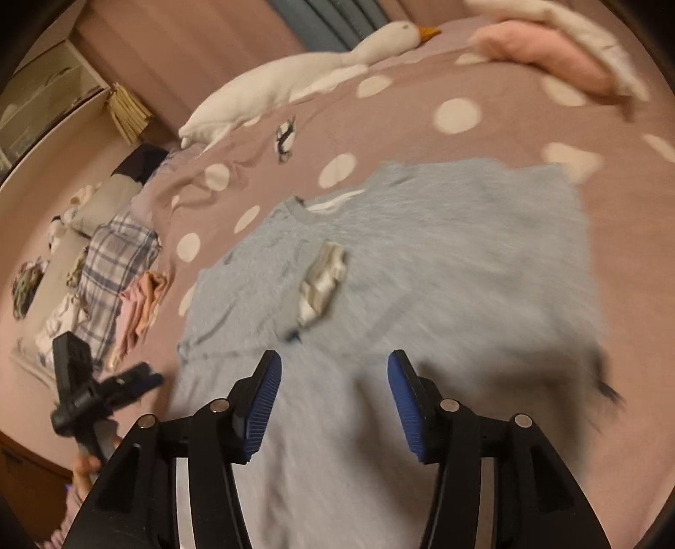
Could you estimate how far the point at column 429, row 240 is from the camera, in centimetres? The point at column 429, row 240 sits about 19.4 centimetres away.
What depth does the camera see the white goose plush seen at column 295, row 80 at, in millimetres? The depth is 498 millimetres.
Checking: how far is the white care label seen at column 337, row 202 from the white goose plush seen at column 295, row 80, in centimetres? The distance is about 46.9 centimetres.
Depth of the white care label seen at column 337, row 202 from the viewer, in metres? It's about 0.319 metres away.
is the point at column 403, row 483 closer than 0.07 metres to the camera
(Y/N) N
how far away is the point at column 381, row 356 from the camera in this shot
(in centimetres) The depth is 16.9 centimetres.
